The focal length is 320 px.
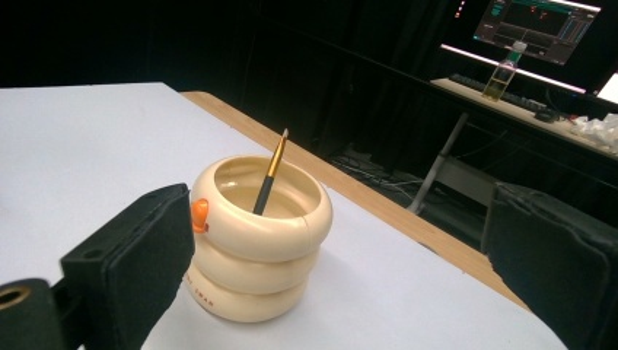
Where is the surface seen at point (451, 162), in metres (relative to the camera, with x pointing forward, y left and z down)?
(1.616, -0.730, -0.062)

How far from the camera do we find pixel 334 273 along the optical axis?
0.312m

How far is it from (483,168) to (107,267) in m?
1.816

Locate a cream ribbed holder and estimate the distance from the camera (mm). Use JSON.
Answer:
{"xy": [255, 235], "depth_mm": 194}

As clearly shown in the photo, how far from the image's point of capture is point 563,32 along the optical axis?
125.2 cm

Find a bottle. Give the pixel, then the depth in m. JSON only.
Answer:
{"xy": [503, 69], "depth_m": 1.131}

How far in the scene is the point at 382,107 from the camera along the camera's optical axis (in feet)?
6.929

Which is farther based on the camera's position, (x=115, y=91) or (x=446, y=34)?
(x=446, y=34)

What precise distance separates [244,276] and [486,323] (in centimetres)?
25.6

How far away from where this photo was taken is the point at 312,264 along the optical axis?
238 mm

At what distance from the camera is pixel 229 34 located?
1.487 m

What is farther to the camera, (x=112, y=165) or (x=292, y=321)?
(x=112, y=165)

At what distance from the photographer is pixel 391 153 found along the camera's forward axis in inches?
85.88

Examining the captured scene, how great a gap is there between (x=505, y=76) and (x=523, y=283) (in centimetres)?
130.6

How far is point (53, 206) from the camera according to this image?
0.283 metres

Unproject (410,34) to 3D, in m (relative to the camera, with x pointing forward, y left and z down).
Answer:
(1.909, -0.616, -0.850)

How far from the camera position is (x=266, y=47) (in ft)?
4.999

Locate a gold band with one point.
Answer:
(270, 175)

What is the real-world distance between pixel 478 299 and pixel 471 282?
25 millimetres

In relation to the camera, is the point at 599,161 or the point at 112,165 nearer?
the point at 112,165
